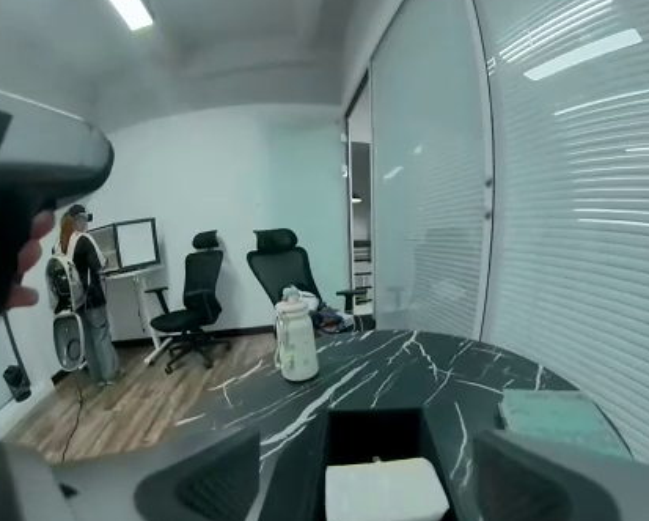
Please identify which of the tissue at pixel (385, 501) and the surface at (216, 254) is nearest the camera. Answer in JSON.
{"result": "tissue at pixel (385, 501)"}
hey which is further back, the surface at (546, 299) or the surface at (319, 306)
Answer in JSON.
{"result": "surface at (319, 306)"}
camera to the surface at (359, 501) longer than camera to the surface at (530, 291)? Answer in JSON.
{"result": false}
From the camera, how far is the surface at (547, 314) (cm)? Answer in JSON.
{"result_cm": 41.1}
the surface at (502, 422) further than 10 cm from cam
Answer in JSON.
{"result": true}
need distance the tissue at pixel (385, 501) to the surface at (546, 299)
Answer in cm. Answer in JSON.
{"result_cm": 59.0}
